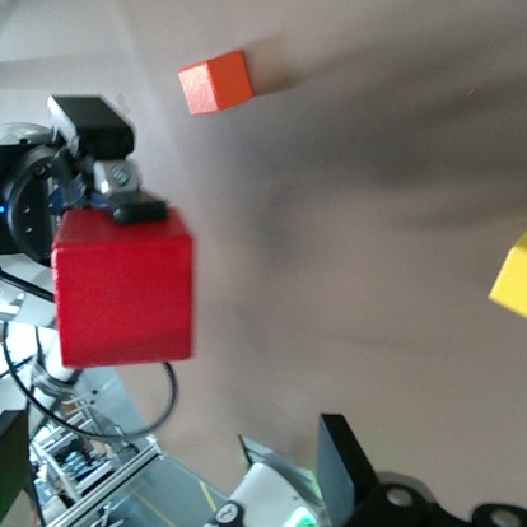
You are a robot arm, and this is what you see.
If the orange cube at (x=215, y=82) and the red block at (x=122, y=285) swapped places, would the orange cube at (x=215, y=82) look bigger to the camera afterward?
Yes.

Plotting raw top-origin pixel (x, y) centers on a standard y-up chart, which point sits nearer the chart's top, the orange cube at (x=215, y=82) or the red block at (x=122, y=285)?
The red block.

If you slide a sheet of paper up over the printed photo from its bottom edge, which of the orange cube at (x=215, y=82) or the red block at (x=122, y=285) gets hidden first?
The red block.

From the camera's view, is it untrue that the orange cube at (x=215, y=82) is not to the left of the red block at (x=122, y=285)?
No.

